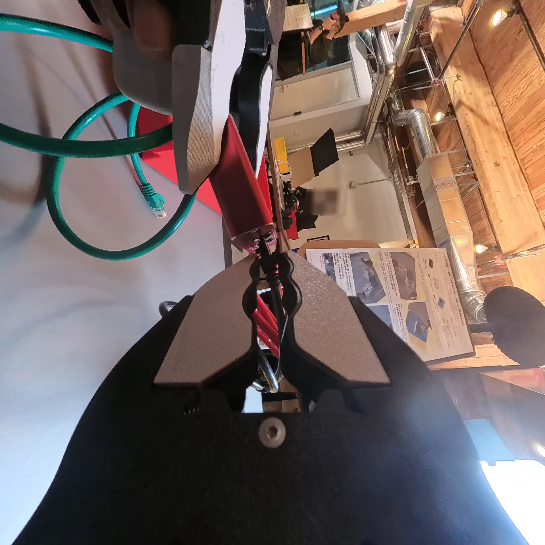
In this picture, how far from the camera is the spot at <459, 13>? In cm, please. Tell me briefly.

The camera is separated from the spot at <459, 13> by 312.8 centimeters.

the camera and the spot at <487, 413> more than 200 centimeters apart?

yes

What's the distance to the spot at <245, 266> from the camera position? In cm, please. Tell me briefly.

The spot at <245, 266> sits 11.3 centimeters from the camera.

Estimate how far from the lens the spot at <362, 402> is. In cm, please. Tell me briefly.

The range from the camera to the spot at <362, 402> is 5.9 centimeters.

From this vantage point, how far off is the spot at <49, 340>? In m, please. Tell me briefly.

The distance between the lens and the spot at <49, 340> is 0.143 meters.

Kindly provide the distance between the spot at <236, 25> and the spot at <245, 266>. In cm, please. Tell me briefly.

Between the spot at <236, 25> and the spot at <245, 266>, the distance is 10.8 centimeters.

